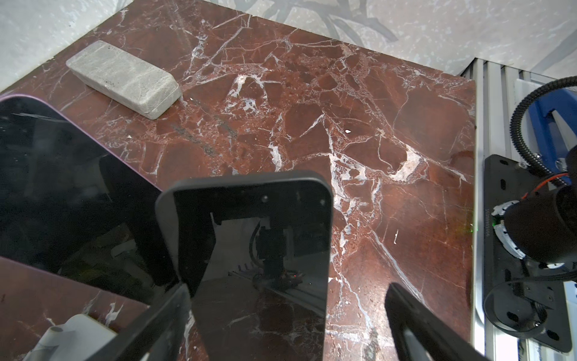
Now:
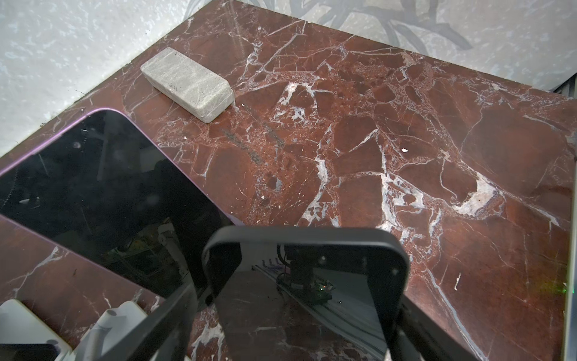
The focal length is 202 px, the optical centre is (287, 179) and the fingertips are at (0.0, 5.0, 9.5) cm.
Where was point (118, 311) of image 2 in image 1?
[65, 327]
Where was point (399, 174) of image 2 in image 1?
[345, 153]
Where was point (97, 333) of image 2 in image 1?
[41, 353]
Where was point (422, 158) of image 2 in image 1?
[362, 137]
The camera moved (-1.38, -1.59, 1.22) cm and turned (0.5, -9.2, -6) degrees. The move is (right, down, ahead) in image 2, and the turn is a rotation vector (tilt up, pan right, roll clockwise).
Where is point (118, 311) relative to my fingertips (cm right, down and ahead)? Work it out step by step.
Match in image 1: (65, 327)
Lens distortion: small
Corrected for the turn = (65, 327) rotated by (-0.5, 9.2, 6) degrees = (114, 289)
Parallax in y = 289 - 311 = -22 px
Pixels from centre = 289 - 179 = 110 px
Depth = (focal length × move down - pixels from centre × move ahead) / parallax = (202 × (-1.59) - 110 × 1.22) / (-22) = (-321.18 - 134.2) / (-22) = -455.38 / (-22) = 20.7 cm
Right of the camera ≈ -17.3 cm
Down from the camera ≈ 12.7 cm
From the fingertips = (right, down, depth) - fingertips = (-17.3, 12.7, 20.7) - (0.0, 5.0, 9.5) = (-17.3, 7.7, 11.2) cm
If I closed now, would that point be between the fingertips? no
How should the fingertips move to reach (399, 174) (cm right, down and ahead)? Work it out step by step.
Match in image 1: (345, 153)
Lens distortion: small, but non-square pixels can throw off triangulation
Depth by eye ≈ 25.8 cm
Right of the camera = (x - centre x) × depth / focal length = (399 - 287) × 25.8 / 202 = 14.3 cm
Down from the camera = (y - centre y) × depth / focal length = (174 - 179) × 25.8 / 202 = -0.6 cm
From the fingertips = (right, down, depth) - fingertips = (14.3, -0.6, 25.8) - (0.0, 5.0, 9.5) = (14.3, -5.6, 16.3) cm
If I closed now, would that point be between the fingertips? no
